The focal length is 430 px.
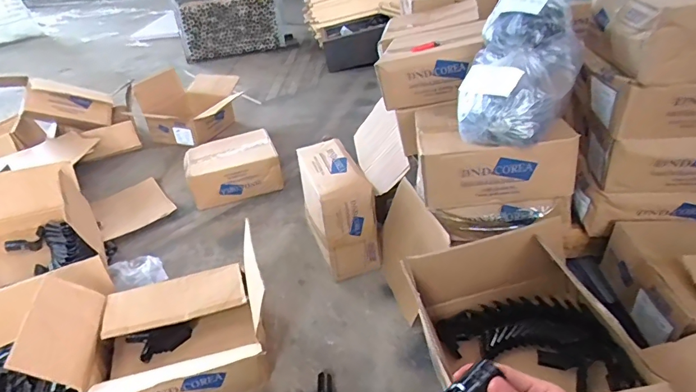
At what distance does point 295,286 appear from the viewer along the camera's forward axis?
1.22 m

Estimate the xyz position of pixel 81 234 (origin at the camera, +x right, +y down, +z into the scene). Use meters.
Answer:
(-0.704, 0.101, 1.148)

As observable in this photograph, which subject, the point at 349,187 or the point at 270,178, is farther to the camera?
the point at 270,178

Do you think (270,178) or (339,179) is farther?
(270,178)

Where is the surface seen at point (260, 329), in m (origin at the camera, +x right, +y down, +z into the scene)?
(-0.182, 0.277, 0.905)

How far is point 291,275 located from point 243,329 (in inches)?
11.96

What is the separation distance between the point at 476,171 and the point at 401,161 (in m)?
0.48

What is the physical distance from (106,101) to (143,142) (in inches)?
10.16

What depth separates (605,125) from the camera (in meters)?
0.95

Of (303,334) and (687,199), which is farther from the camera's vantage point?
(303,334)

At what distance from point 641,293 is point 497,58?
56.7 centimetres

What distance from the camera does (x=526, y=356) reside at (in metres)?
0.80

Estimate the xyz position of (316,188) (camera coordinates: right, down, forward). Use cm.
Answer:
(-8.3, -1.8, 113.2)

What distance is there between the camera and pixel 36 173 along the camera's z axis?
1.32 m

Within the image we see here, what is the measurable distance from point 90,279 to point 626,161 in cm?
126.3

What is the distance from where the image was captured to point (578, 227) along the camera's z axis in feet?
3.38

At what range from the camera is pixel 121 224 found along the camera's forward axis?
1.54 meters

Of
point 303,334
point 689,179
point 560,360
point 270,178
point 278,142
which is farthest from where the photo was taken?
point 278,142

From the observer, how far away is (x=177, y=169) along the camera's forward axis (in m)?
1.94

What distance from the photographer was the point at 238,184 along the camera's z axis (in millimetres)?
1598

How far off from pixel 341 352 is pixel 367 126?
765 mm

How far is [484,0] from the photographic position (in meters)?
1.78

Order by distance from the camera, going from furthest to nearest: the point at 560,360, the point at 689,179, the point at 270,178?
1. the point at 270,178
2. the point at 689,179
3. the point at 560,360
